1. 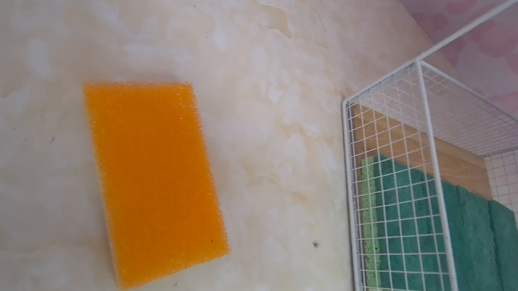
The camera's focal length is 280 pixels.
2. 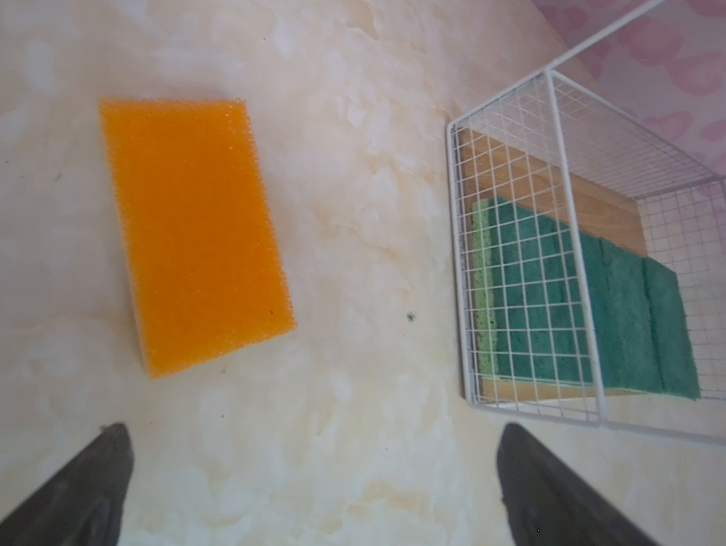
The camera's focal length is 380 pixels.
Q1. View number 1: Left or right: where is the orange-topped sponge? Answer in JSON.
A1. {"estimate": "left"}

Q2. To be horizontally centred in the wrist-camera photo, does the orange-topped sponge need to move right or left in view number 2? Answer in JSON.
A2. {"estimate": "right"}

